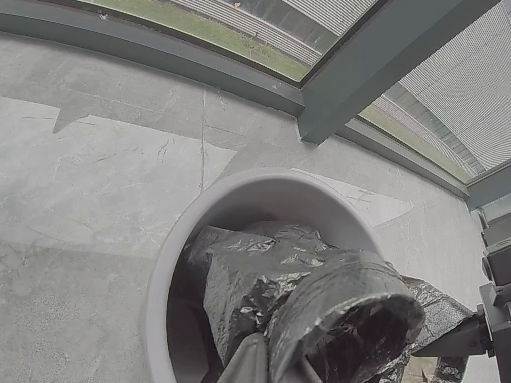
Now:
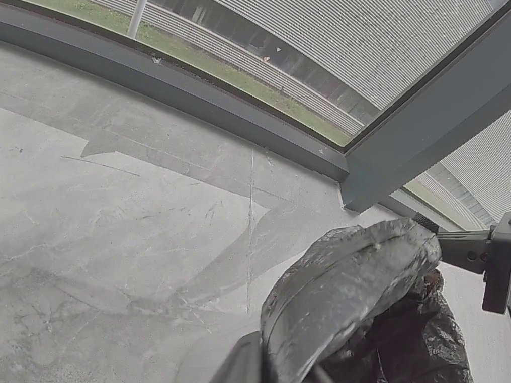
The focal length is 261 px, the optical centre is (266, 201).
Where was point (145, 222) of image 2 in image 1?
[102, 164]
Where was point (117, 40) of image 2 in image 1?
[64, 4]
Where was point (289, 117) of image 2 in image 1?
[240, 56]
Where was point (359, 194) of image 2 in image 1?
[315, 126]
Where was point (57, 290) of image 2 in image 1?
[29, 230]
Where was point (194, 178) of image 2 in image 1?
[146, 121]
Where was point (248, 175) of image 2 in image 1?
[200, 114]
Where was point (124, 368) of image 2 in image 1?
[91, 291]
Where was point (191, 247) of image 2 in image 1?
[146, 182]
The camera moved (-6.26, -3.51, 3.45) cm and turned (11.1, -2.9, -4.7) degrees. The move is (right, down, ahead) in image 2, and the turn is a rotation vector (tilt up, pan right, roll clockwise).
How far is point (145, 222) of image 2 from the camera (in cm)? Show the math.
Match in image 1: (102, 164)
Lens distortion: too large to triangulate
Estimated depth ≈ 34.3 cm
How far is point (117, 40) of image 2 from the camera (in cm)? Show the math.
Match in image 1: (64, 4)
Lens distortion: too large to triangulate
Estimated depth ≈ 41.9 cm
